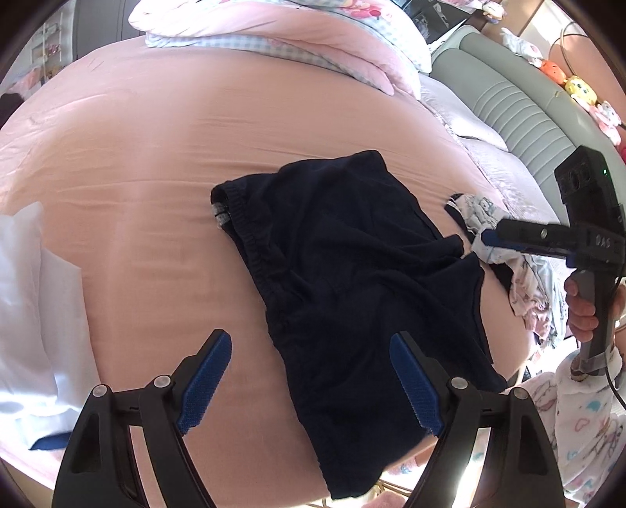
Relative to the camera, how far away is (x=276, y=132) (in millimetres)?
280

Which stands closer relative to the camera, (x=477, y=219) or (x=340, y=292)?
(x=340, y=292)

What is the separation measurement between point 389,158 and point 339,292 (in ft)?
0.891

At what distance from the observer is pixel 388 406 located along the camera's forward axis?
0.143 metres

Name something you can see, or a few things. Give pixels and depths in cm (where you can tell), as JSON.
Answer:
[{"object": "pink duvet", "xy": [292, 34]}, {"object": "grey-green padded headboard", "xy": [509, 97]}, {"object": "white garment", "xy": [27, 313]}, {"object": "pink bedsheet", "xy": [157, 148], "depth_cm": 20.9}]

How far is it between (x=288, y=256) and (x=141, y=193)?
15.5 centimetres

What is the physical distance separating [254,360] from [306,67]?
690 mm

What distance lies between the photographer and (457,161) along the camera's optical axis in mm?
473

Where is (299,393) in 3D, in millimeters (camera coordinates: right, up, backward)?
(-7, -81, -139)

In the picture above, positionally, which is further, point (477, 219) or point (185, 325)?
point (477, 219)

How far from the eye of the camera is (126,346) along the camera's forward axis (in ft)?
0.405

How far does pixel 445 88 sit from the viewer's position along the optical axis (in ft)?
2.745

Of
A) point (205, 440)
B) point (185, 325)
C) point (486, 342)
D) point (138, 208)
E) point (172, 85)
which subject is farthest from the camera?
point (172, 85)

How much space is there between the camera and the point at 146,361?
125 mm

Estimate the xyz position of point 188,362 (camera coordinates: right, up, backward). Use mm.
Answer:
(-46, -37, -78)

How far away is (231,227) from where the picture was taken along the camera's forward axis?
0.190 meters

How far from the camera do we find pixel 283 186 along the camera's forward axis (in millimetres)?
203

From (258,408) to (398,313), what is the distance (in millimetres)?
129
